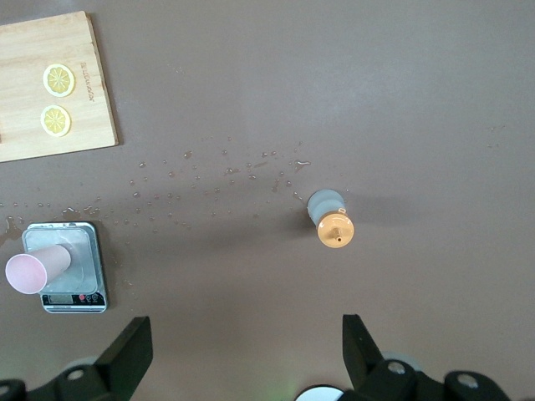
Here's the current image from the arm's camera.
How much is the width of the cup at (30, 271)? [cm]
6.8 centimeters
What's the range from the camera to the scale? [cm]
66.9 centimeters
